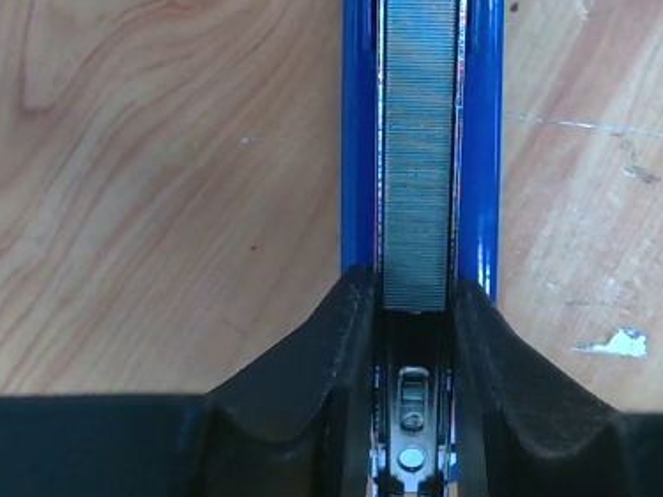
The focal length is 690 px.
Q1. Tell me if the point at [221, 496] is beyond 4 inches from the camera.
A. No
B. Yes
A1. A.

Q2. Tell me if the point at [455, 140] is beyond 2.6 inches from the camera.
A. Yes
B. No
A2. A.

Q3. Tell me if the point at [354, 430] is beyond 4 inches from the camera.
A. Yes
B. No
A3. B.

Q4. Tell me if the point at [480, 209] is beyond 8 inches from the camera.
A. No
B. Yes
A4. A.

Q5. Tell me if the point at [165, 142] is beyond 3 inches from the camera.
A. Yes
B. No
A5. A.

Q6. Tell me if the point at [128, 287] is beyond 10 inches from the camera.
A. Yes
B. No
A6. B.

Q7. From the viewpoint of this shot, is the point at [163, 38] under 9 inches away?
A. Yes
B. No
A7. A.

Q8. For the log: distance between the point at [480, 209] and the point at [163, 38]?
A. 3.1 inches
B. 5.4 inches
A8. A.

